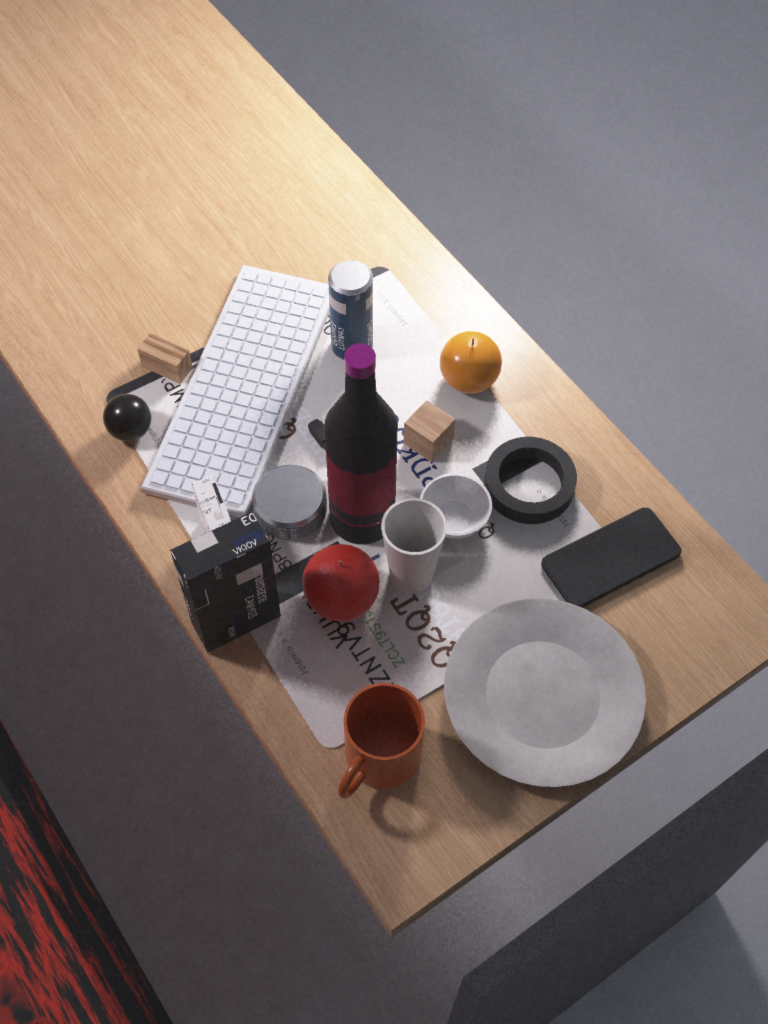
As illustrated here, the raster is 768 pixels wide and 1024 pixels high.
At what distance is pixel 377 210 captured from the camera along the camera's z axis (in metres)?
1.673

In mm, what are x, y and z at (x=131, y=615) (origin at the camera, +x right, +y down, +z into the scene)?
(-466, 191, 2260)

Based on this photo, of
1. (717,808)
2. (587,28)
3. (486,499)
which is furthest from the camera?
(587,28)

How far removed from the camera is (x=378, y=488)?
51.46 inches

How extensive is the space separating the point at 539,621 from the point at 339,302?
44.0 cm

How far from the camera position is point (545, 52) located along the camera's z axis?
3062 millimetres

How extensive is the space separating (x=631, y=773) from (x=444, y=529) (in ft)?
3.281

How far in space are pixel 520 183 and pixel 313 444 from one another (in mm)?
1569

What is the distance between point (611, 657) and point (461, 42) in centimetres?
221.0

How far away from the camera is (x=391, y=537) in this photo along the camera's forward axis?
4.394ft

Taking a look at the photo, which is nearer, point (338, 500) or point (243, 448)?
point (338, 500)

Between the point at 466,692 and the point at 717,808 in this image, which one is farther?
the point at 466,692

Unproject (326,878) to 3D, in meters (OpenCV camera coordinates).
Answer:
(-0.095, 0.605, 2.019)

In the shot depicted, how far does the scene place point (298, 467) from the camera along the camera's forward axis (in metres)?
1.415

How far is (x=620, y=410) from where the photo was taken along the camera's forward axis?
250.5cm

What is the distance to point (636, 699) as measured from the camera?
129.3cm

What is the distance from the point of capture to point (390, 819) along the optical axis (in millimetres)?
1244
